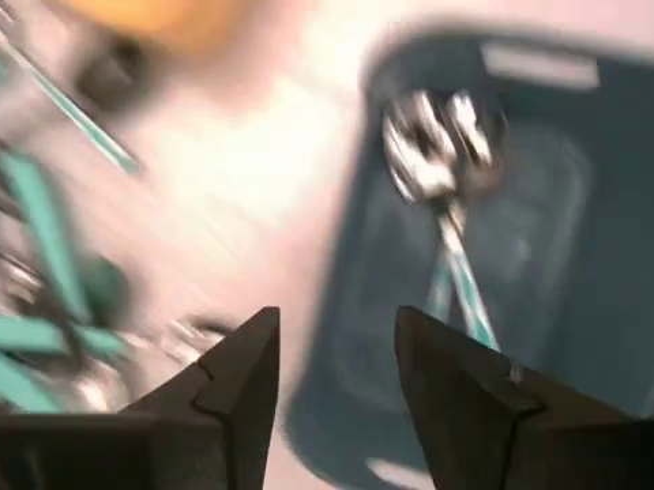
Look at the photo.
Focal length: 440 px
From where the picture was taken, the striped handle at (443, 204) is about 24.3 centimeters away.
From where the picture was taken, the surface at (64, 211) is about 28.2 centimeters away.
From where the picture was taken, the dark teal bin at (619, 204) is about 22.8 centimeters away.
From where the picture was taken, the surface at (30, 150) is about 28.2 centimeters away.
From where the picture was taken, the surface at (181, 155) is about 27.7 centimeters away.
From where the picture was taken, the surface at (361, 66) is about 26.9 centimeters away.
